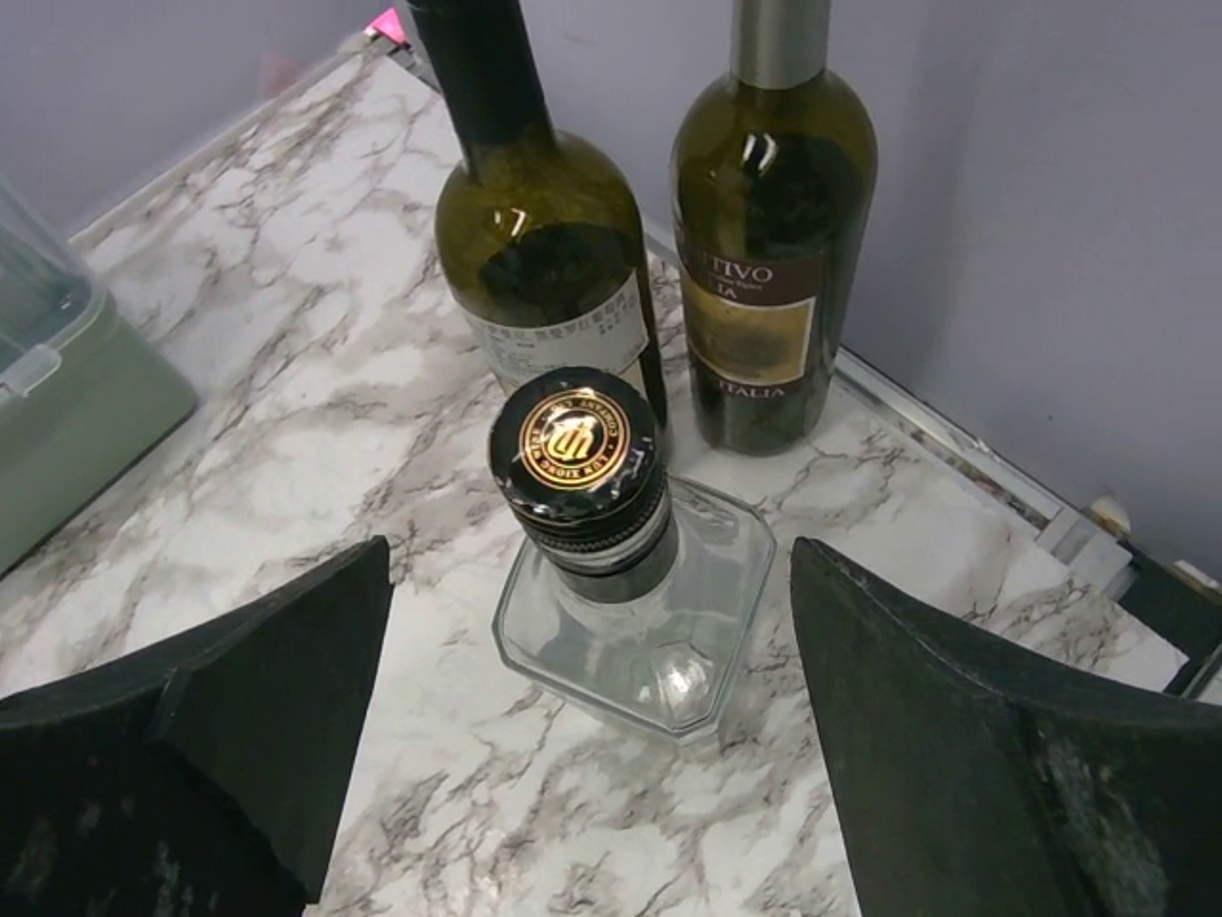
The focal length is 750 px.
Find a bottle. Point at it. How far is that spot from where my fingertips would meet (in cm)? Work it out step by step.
Where the fingertips would meet: at (587, 562), depth ≈ 14.9 cm
Bottle: at (774, 163), depth ≈ 24.0 cm
Forward = object depth - fingertip depth = 24.0 - 14.9 = 9.1 cm
Right of the fingertips ≈ 5.7 cm
Down from the fingertips ≈ -11.6 cm
Total distance = sqrt(forward^2 + right^2 + down^2) = sqrt(9.1^2 + 5.7^2 + (-11.6)^2) = 15.8 cm
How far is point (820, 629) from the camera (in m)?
0.129
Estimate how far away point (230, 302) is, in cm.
52.0
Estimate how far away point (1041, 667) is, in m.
0.083
